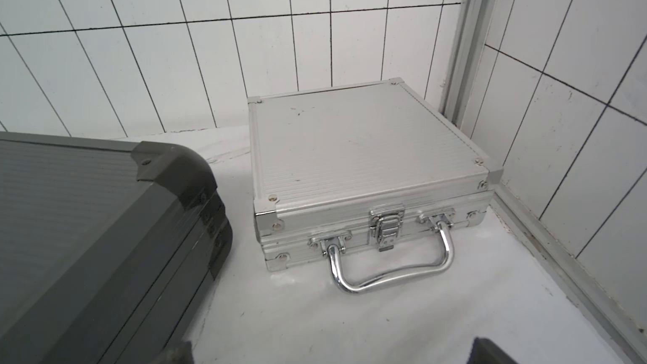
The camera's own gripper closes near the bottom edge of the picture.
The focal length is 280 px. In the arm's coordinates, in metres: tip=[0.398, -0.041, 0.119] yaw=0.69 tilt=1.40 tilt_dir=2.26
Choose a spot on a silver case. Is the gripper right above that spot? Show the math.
Silver case: at (363, 154)
Where the gripper would land: below the picture
Offset right in the picture ≈ 0.028 m
Offset up in the picture ≈ 0.192 m
Picture right, in the arm's axes = (cos(yaw), sin(yaw)) = (cos(0.69), sin(0.69)) = (0.771, 0.637)
Picture up, in the arm's axes = (-sin(yaw), cos(yaw)) = (-0.637, 0.771)
Move = offset right * picture right + offset up * picture up = 0.028 * (0.771, 0.637) + 0.192 * (-0.637, 0.771) = (-0.101, 0.166) m
Goal = tip + move = (0.398, -0.041) + (-0.101, 0.166) = (0.297, 0.125) m
Length of the move = sqrt((-0.101)^2 + 0.166^2) = 0.194 m
Lined up (within 0.02 m)? 0.194 >= 0.02, so no
